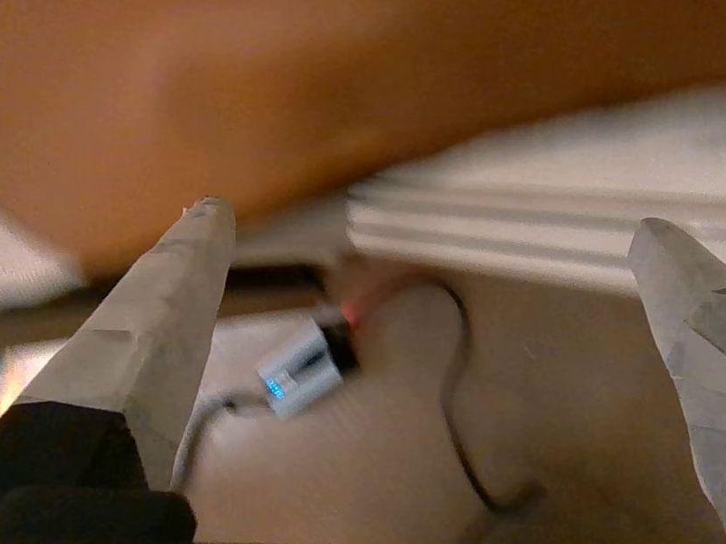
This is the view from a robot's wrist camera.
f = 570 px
<question>What's the camera's distance to point x=351, y=398 (cm)?</question>
<answer>97.6</answer>
<question>What's the camera's distance to point x=680, y=193 (cm)?</question>
<answer>55.0</answer>
<question>What's the camera's distance to point x=537, y=389 (cm)?</question>
<answer>73.1</answer>
<question>What's the camera's distance to point x=542, y=306 (cm)?</question>
<answer>72.1</answer>
<question>What's the camera's distance to point x=602, y=392 (cm)?</question>
<answer>67.3</answer>
<question>What's the camera's distance to point x=632, y=146 (cm)?</question>
<answer>57.7</answer>
<question>Distance of point x=400, y=369 from the lens (cm)?</question>
<answer>89.5</answer>
